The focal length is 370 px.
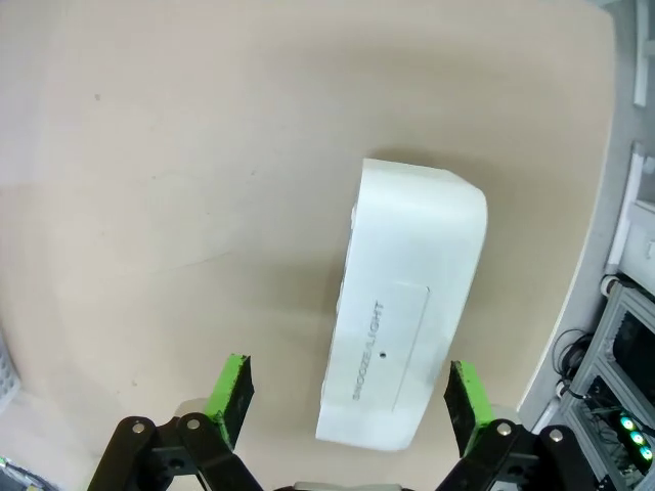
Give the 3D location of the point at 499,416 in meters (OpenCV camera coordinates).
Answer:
(0.052, 0.050, 0.098)

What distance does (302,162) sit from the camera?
18.8 cm

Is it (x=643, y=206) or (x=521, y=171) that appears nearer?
(x=521, y=171)

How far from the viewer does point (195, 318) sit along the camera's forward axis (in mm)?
226

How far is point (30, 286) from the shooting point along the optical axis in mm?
230

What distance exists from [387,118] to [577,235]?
0.449 ft

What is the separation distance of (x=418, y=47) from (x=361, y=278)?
0.401 feet

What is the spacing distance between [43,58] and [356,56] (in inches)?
8.08

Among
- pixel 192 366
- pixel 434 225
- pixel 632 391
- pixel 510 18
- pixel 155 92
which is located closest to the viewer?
pixel 434 225

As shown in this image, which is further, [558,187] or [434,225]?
[558,187]

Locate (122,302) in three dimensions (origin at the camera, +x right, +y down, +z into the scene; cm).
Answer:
(-14.1, 3.3, 22.6)

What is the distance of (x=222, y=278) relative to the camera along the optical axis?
21.5 centimetres

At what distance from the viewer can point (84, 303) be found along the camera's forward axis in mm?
230

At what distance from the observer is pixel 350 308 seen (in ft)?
0.45

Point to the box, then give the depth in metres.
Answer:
(404,343), 0.140 metres

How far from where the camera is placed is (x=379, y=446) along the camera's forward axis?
0.535 ft

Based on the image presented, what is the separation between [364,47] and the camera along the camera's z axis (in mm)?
166

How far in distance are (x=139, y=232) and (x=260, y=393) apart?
135 mm
